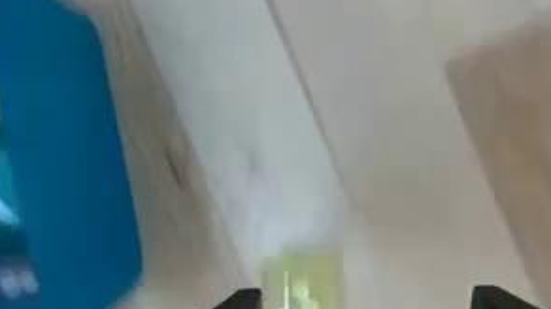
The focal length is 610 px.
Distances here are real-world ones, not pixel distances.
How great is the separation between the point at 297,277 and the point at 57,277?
7.8cm

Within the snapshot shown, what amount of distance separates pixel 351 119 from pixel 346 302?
0.062 metres

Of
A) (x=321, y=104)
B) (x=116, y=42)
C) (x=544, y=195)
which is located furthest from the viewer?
(x=116, y=42)

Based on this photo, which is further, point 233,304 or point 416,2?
point 416,2

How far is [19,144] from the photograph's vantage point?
0.167m

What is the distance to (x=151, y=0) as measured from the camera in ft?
0.727

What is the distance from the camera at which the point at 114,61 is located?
8.92 inches

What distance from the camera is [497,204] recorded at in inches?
7.45

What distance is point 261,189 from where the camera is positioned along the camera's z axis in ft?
0.694

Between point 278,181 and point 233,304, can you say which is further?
point 278,181

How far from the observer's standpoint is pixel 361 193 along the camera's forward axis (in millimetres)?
202

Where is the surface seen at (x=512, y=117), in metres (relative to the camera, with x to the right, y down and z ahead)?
(0.074, -0.011, 0.187)

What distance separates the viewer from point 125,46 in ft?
0.739

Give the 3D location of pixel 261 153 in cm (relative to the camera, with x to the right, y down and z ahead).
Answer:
(-0.4, 0.0, 21.1)

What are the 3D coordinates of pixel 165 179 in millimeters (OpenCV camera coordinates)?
(-39, 10, 222)

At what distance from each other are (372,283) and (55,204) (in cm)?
10.2

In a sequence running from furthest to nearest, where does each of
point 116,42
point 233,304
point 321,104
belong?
point 116,42 > point 321,104 > point 233,304

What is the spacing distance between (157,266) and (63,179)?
0.056 metres

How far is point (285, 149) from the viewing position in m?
0.209

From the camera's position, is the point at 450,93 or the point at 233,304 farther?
the point at 450,93

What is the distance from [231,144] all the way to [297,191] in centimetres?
2.8

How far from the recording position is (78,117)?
200 millimetres
